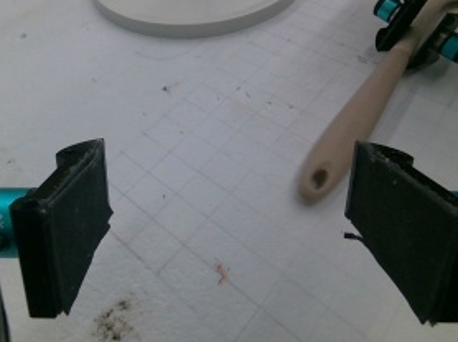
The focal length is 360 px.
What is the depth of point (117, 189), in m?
0.213
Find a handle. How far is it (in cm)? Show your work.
Pixel: (330, 158)
Opposite edges: (339, 113), (370, 132)
Span in the image = √((370 − 339)² + (132 − 113)²) = 36 px
True span ≈ 2.1 cm
Distance = focal length × true span / span in the image = 360 × 2.1 / 36 = 21.0 cm
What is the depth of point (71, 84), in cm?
27.5
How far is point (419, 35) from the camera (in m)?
0.252
